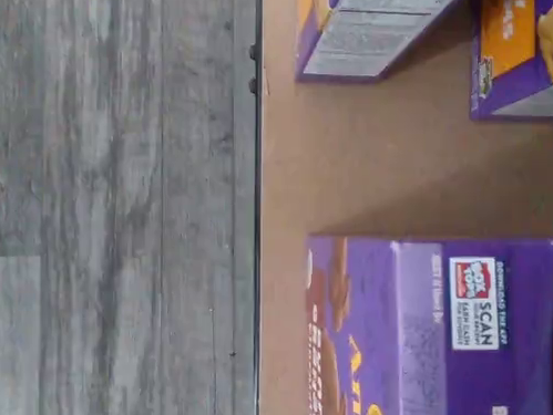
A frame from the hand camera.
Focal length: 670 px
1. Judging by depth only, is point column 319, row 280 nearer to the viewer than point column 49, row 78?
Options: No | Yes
Yes
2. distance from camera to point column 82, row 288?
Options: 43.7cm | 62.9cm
43.7cm
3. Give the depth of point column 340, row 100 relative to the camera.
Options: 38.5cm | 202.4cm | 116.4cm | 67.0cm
38.5cm
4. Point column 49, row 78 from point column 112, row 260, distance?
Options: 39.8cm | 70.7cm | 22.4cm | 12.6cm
12.6cm
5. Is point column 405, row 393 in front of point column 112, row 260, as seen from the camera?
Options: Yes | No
Yes
